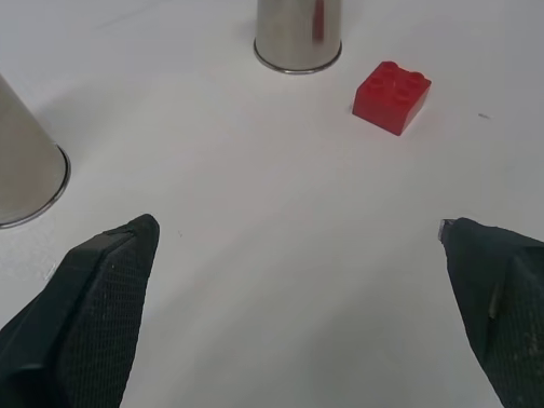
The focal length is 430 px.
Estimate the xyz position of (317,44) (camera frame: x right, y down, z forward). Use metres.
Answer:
(0.027, -0.096, 0.254)

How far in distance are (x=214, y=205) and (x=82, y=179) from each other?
0.252 ft

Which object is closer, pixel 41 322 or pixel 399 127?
pixel 41 322

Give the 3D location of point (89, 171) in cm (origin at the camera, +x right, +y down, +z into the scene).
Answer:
(-10.1, -1.8, 23.2)

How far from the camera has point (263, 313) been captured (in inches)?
7.02

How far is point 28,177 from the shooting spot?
206mm

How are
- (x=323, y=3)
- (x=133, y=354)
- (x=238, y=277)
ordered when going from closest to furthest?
(x=133, y=354) → (x=238, y=277) → (x=323, y=3)

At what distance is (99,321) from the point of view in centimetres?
6.8

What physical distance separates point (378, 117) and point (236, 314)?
5.21 inches

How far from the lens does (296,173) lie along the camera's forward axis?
0.224 m

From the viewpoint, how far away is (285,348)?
0.167m

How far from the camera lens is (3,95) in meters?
0.185

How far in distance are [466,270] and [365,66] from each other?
8.12 inches

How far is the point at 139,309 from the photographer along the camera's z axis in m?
0.089

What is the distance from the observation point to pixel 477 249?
0.275 ft

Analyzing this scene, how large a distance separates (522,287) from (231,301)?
0.130m

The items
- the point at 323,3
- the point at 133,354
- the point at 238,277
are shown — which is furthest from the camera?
the point at 323,3

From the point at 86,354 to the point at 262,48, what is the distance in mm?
239

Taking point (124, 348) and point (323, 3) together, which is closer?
point (124, 348)

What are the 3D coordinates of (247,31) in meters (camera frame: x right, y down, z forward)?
(-0.017, -0.119, 0.291)

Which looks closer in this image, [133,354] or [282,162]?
[133,354]

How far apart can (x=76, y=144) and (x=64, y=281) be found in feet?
0.647

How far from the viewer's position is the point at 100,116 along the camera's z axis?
25.2 centimetres
